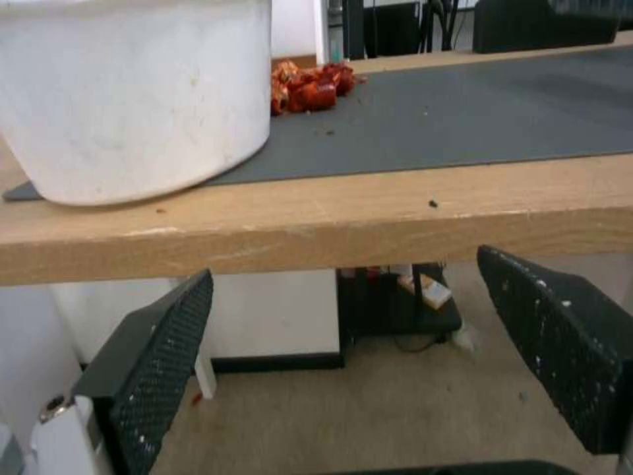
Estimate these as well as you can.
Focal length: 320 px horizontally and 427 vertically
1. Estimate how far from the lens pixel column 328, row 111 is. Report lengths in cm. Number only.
35.5
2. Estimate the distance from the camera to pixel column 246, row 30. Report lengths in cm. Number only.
20.7
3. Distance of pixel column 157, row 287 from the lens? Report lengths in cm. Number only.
103.7
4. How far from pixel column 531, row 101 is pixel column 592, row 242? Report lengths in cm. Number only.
19.2
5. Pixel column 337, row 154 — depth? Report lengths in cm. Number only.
24.3
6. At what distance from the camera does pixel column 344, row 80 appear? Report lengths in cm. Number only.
40.6
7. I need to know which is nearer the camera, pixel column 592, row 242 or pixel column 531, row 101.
pixel column 592, row 242
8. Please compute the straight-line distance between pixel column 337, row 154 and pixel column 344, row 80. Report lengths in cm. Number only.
19.5
